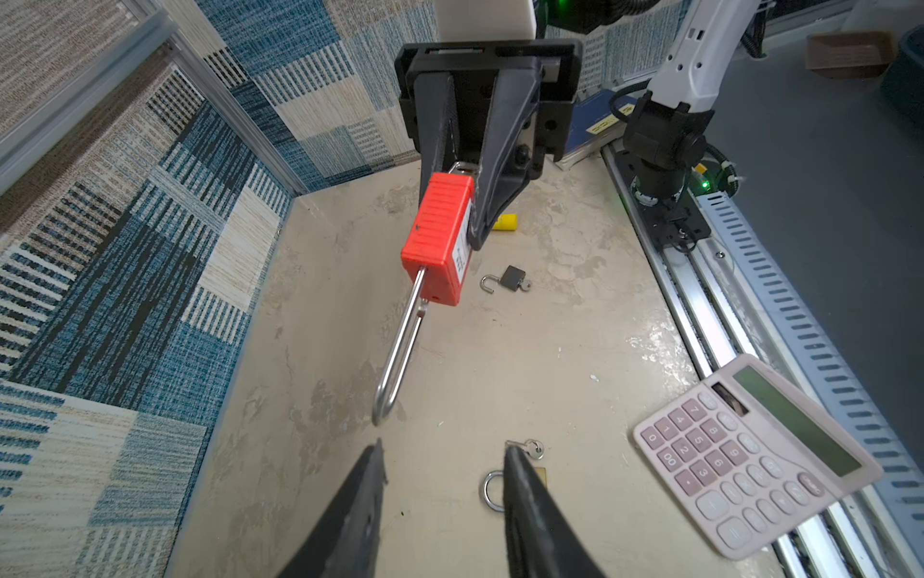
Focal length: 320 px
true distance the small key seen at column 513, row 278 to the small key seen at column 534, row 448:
223 mm
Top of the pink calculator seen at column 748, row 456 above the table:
37 mm
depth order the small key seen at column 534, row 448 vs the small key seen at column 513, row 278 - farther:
The small key seen at column 513, row 278
